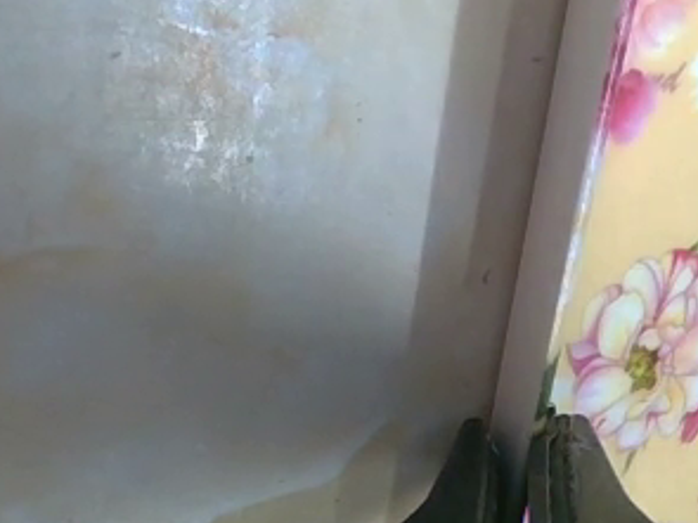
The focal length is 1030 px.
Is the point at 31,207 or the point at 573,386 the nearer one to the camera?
the point at 31,207

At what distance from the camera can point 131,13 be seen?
101mm

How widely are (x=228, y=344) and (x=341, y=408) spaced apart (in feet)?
0.07

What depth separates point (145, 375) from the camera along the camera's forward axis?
11.7 cm

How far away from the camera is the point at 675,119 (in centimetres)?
14.2

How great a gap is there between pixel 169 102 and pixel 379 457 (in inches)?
2.33

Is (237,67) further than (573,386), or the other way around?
(573,386)

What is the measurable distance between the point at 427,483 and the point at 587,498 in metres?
0.05

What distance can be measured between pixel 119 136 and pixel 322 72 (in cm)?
2.3

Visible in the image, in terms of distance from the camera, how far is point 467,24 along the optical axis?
12.2cm

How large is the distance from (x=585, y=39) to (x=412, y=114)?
2.4 cm

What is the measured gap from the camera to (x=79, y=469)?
11.8cm

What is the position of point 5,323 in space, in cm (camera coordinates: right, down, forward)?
(-3.3, 0.6, 10.7)

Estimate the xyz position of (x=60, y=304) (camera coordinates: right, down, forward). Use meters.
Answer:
(-0.028, 0.004, 0.109)

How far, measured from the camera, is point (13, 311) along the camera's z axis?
10.7cm

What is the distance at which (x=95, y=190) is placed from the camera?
0.11 metres

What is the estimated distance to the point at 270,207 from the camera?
0.12 meters

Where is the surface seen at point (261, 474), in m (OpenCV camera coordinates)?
(-0.010, 0.027, 0.132)

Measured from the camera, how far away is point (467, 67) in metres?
0.12
